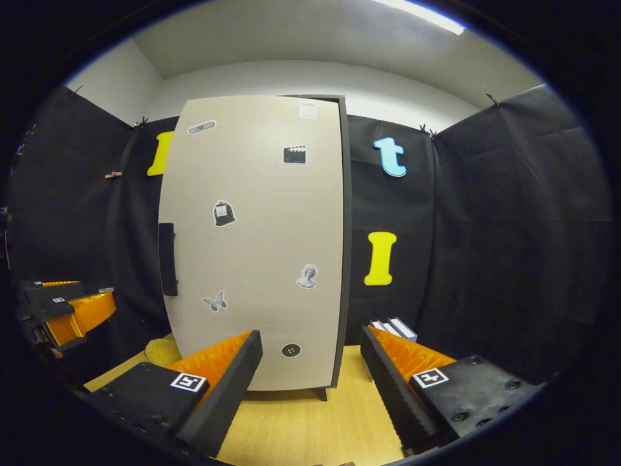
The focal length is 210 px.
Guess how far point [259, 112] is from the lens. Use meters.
0.323
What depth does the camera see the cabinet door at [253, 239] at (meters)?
0.325
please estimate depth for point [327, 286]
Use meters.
0.360
